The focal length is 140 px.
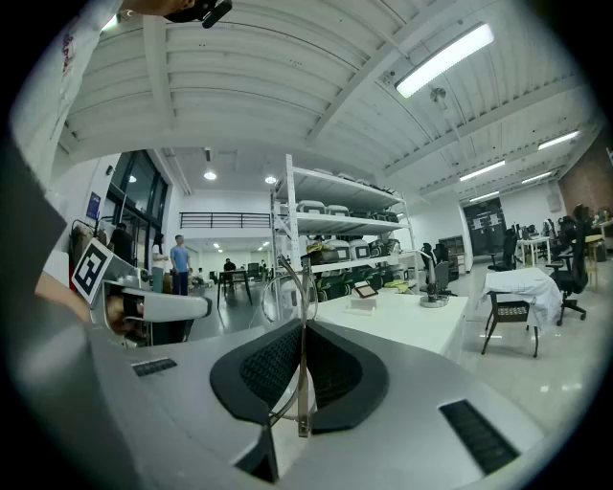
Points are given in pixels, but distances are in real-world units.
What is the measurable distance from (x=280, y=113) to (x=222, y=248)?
19.043 ft

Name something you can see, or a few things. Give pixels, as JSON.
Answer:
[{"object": "glasses", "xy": [303, 383]}]

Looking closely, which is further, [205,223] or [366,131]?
[205,223]

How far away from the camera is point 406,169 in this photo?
2705 mm

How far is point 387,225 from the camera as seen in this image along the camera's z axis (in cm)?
162.9

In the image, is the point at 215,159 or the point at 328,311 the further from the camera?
the point at 215,159

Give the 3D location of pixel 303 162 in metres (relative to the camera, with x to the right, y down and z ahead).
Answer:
(-0.057, -1.405, 2.277)

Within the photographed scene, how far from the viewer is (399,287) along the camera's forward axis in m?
1.55

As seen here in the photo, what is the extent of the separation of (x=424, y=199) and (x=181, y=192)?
9572mm

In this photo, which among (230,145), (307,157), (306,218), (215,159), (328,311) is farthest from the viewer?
(215,159)

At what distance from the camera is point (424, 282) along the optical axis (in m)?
2.39

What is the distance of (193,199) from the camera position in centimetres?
540.2

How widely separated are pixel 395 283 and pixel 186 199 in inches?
310.61

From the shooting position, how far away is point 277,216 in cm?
146.5

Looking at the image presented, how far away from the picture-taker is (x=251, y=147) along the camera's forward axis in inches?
68.31

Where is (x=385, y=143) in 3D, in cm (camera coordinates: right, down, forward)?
(136.1, -174.6, 200.8)

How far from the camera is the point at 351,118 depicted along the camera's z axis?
1570mm

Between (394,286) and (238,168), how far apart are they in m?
5.80
